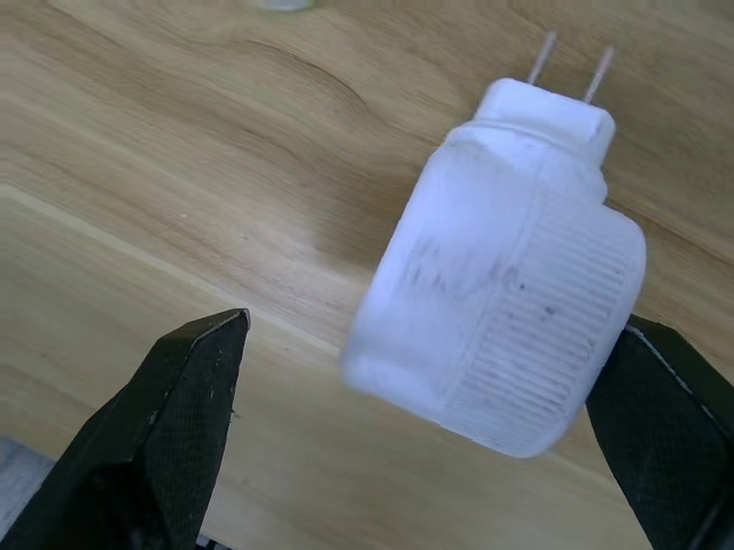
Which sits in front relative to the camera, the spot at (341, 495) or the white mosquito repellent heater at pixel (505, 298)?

The white mosquito repellent heater at pixel (505, 298) is in front.

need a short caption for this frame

A white plug-in device with two metal prongs sits between black gripper fingers.

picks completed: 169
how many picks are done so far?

169 picks

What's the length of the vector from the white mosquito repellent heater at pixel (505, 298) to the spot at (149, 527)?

I'd say 6.6 cm.

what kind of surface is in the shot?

It's a light brown surface with a wood grain pattern.

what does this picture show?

A wrist-camera style view of two dark gripper fingers around a scuffed white plastic plug-in unit with ridges on one side, over a wood-grain surface.

